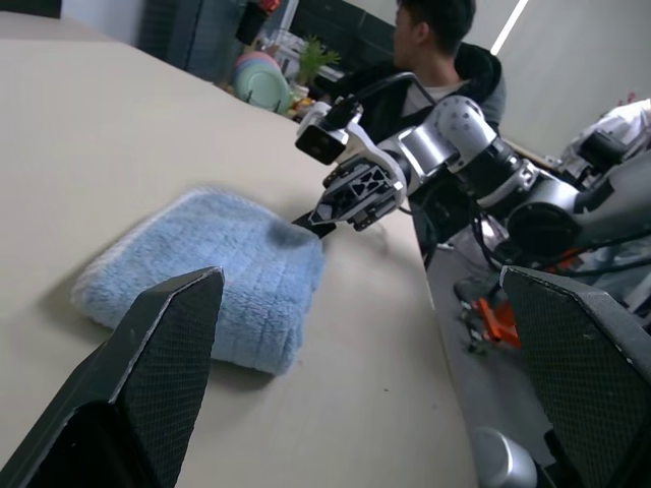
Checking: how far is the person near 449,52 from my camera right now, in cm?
around 94.0 cm
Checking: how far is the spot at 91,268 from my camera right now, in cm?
around 21.1 cm
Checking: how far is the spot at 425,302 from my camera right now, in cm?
around 38.5 cm
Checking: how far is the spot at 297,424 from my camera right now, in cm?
around 20.5 cm
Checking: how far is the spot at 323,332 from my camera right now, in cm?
around 28.1 cm
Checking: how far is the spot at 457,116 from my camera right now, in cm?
around 39.5 cm
